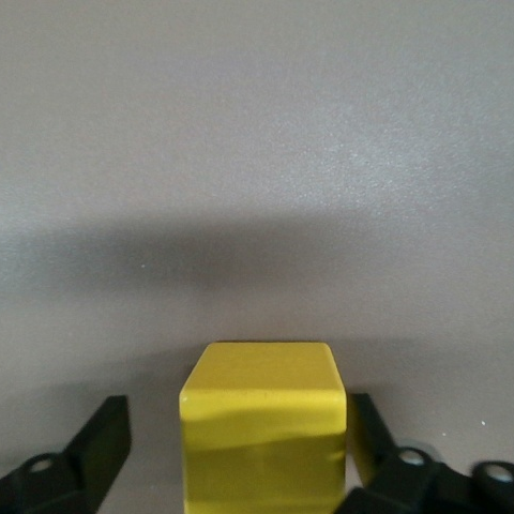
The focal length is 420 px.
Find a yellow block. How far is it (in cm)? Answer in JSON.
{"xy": [262, 404], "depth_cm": 13.1}
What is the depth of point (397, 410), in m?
0.18
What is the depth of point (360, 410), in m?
0.14
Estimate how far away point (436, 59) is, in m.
0.16
